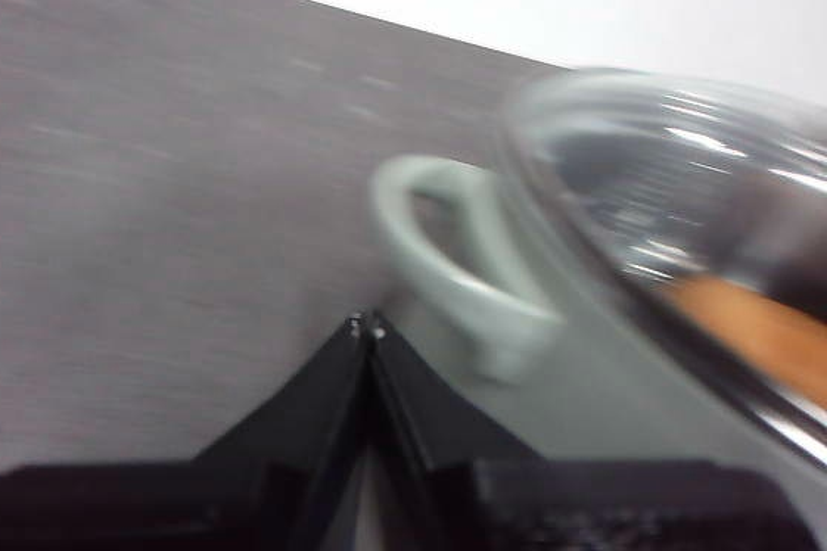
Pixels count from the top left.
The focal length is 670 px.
Ignoring left and right, is the lid at pixel x=681, y=189 up or down from the potato at pixel x=752, y=323 in the picture?
=> up
Quick one: left or right to back the gripper off from the potato at pixel x=752, y=323?
=> left
Looking at the picture, is the lid at pixel x=681, y=189 to the right or to the left of the fingertips?
=> right
